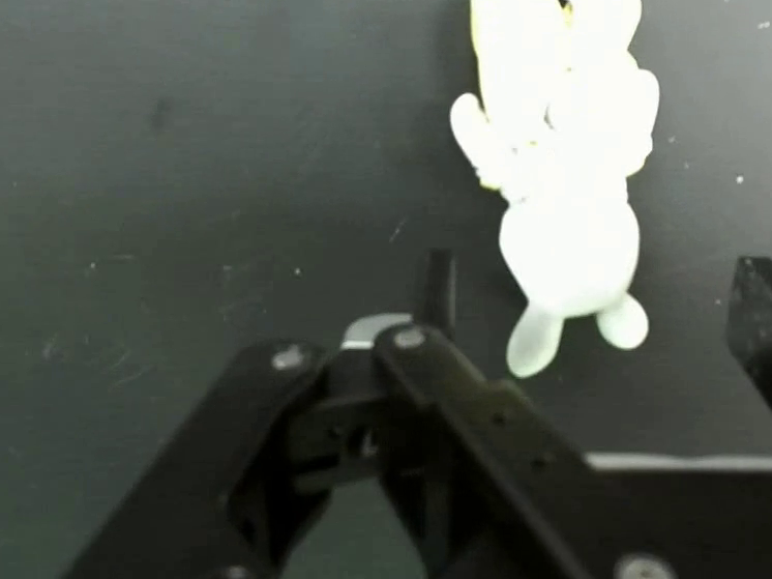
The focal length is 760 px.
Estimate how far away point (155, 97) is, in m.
0.19
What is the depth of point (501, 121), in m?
0.18
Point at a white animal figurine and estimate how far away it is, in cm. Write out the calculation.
Location: (554, 137)
Endpoints: (482, 184), (651, 149)
Size in the image = sqrt((651 - 482)**2 + (184 - 149)**2) = 173 px
Actual size ~ 4.1 cm
Depth = focal length * actual size / size in the image = 760 * 4.1 / 173 = 18.0 cm
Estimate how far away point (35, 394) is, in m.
0.22
